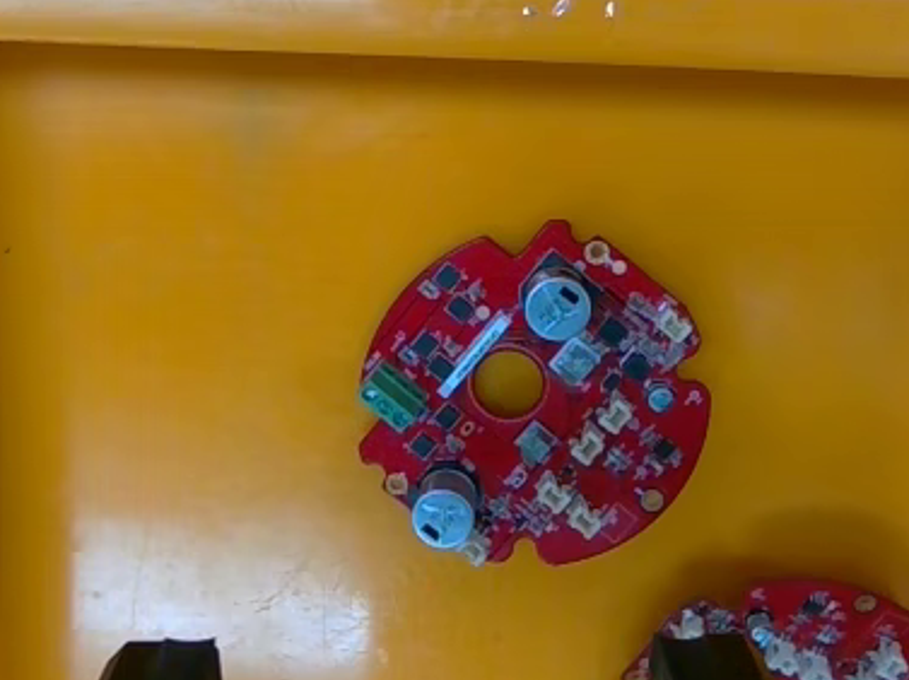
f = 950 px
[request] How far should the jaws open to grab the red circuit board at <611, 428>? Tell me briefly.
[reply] 91 millimetres or so.
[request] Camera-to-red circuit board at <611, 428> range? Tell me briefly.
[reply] Depth: 251 millimetres.
